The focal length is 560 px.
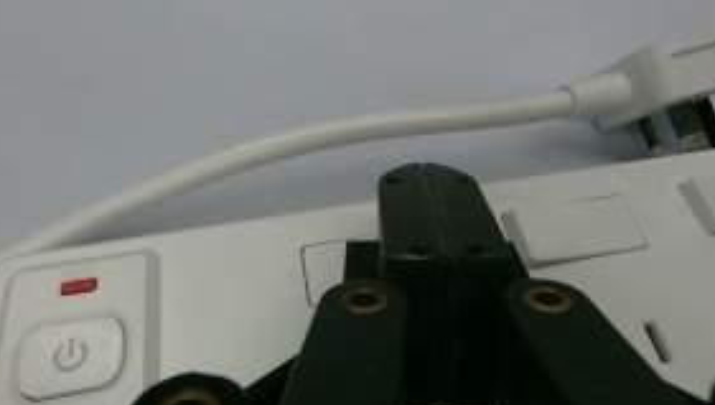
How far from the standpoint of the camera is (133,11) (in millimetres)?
195

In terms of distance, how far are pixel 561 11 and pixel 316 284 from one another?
15.0 centimetres

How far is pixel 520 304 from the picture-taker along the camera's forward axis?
2.76 inches

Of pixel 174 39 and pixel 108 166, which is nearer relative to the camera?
pixel 108 166

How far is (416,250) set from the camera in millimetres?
78

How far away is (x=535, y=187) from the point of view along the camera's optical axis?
0.411ft

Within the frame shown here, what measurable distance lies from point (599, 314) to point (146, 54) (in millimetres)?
166

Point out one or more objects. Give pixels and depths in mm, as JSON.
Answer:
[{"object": "white plug", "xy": [683, 72], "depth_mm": 135}, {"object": "round power button", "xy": [69, 357], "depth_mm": 102}]

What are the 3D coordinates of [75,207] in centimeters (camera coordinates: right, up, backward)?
(-7.6, -0.1, -15.2)

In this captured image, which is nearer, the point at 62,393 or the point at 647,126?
the point at 62,393

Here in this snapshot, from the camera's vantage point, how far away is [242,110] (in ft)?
0.56

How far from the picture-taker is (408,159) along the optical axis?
163mm

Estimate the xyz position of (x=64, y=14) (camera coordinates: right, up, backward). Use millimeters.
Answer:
(-103, 66, -194)

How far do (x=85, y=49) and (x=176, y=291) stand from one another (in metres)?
0.12

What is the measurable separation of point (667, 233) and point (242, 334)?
0.303 ft

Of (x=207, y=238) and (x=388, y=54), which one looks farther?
(x=388, y=54)

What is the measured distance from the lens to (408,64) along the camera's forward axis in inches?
7.22

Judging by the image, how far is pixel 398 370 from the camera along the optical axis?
0.06 m
